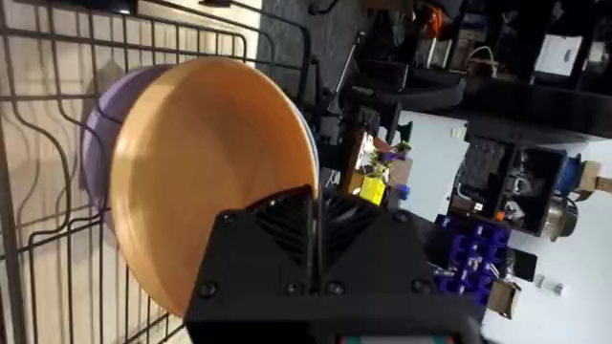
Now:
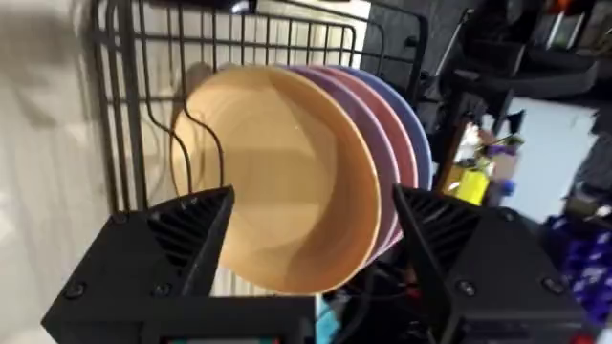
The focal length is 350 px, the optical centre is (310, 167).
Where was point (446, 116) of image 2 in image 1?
[346, 128]
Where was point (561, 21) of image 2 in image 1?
[436, 45]
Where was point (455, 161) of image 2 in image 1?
[356, 168]
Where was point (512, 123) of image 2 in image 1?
[402, 133]
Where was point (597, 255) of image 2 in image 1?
[476, 246]
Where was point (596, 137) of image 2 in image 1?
[468, 144]
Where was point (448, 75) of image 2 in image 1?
[347, 91]
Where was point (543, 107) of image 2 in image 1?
[426, 119]
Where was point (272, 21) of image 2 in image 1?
[157, 25]
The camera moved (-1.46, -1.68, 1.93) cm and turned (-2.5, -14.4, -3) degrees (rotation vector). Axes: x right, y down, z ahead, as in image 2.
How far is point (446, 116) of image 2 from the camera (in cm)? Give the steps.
In image 1: (346, 128)
Lens distortion: small
With the camera's turn undone = (346, 128) rotated by (2.5, 14.4, 3) degrees = (442, 114)
Shift in x = 442 - 446 = -4 px, too small to triangulate
Depth: about 193.4 cm
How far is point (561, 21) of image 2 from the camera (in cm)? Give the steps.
In image 1: (436, 45)
Lens distortion: small
With the camera's turn undone = (436, 45) rotated by (2.5, 14.4, 3) degrees = (560, 19)
Shift in y = 19 - 21 = -2 px, too small to triangulate
Depth: about 348.5 cm
